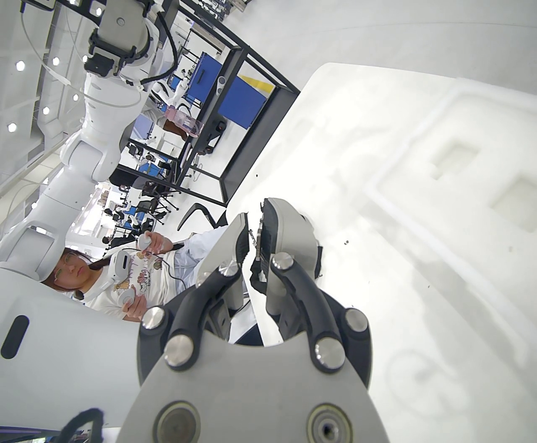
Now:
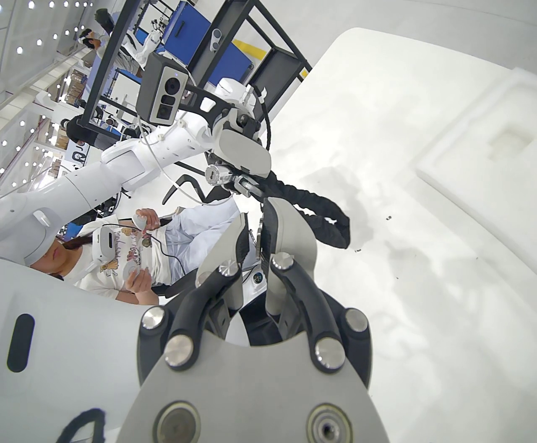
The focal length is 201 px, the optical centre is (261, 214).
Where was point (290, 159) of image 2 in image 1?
[270, 183]
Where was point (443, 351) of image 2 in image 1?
[393, 391]
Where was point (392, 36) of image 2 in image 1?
[355, 67]
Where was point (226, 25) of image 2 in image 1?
[228, 73]
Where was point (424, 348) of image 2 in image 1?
[374, 386]
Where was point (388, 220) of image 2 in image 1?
[345, 244]
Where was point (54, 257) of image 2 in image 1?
[78, 274]
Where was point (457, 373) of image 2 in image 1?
[406, 418]
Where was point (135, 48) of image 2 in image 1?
[167, 95]
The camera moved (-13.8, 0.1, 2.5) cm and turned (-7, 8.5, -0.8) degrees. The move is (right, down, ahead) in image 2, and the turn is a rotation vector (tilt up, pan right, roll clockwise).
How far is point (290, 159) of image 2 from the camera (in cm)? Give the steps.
Same point in image 1: (270, 183)
Lens distortion: small
Corrected for the turn = (270, 183) rotated by (7, -8.5, 0.8) degrees = (241, 157)
Parallax in x = 241 - 290 = -49 px
Pixels from centre = 241 - 261 = -20 px
Depth = (focal length × move right - pixels from centre × move ahead) / parallax = (201 × (-13.8) - (-20) × 2.5) / (-49) = (-2773.8 - (-50)) / (-49) = -2723.8 / (-49) = 55.6 cm
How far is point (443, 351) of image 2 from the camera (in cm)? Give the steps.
Same point in image 1: (393, 391)
Lens distortion: too large to triangulate
Depth ≈ 26.6 cm
